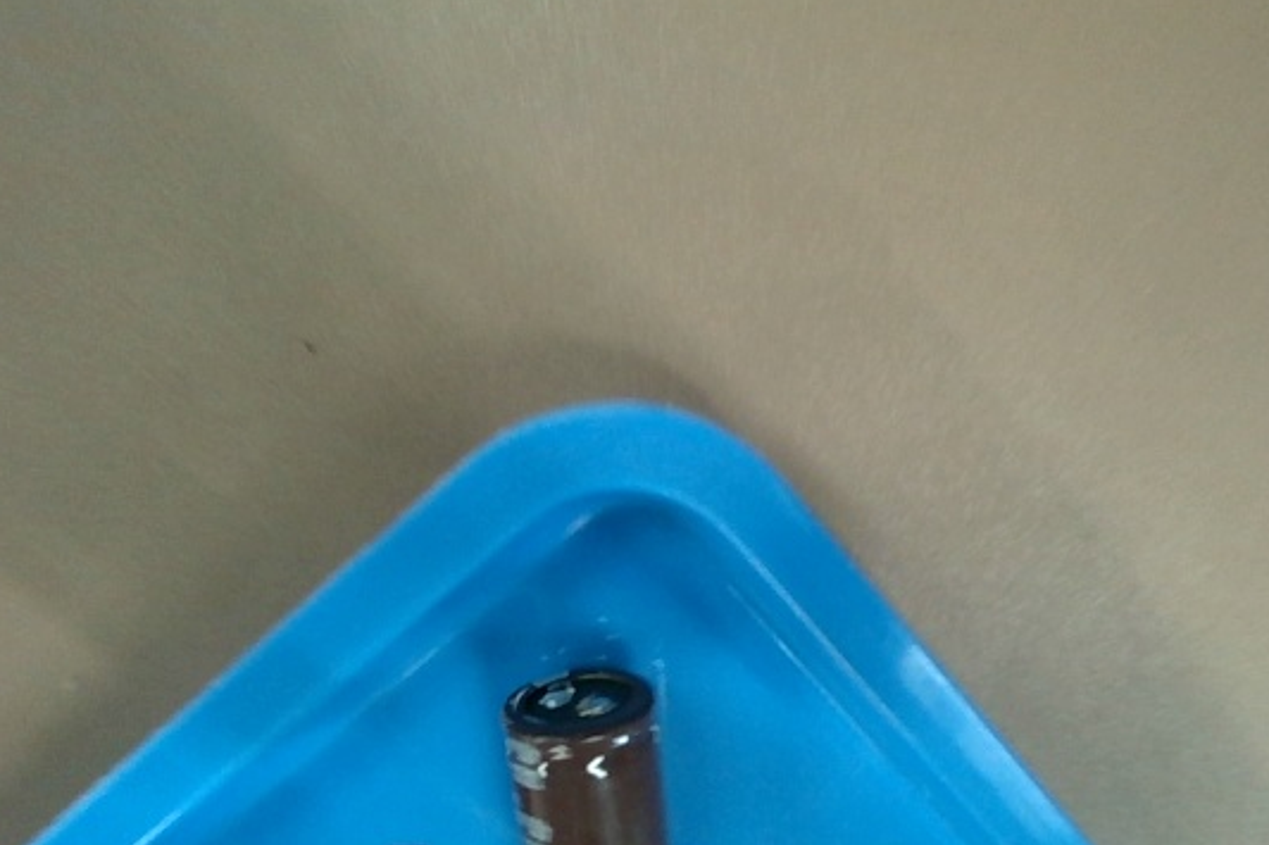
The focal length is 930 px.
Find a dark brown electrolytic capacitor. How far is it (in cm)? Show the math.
Position in the image: (582, 734)
Endpoints: (525, 841), (665, 828)
Apparent span = sqrt((665 - 525)^2 + (841 - 828)^2) = 141 px
True span ≈ 2.7 cm
Distance from the camera = focal length * true span / apparent span = 930 * 2.7 / 141 = 17.8 cm
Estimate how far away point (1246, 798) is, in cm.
21.7
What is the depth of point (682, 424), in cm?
14.8
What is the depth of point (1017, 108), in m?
0.168
